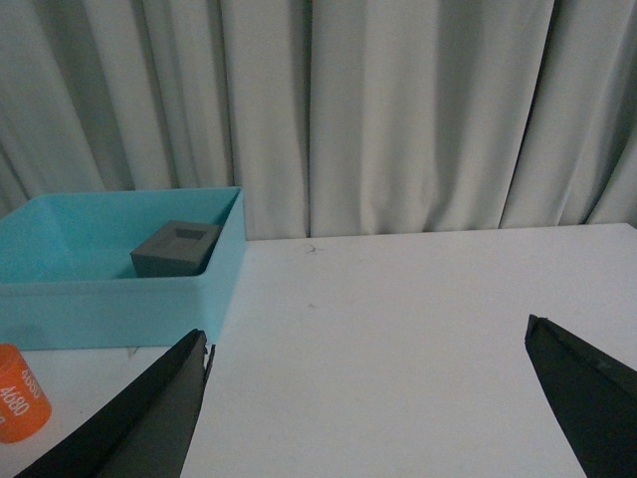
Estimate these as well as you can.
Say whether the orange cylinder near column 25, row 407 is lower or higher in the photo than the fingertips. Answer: Lower
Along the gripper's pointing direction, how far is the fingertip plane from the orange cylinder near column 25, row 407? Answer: Roughly 15.3 cm
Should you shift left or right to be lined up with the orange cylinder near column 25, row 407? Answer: Left
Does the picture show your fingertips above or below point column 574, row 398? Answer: Above
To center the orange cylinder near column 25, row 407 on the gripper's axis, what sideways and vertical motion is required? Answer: Left by 27.1 cm, down by 23.2 cm
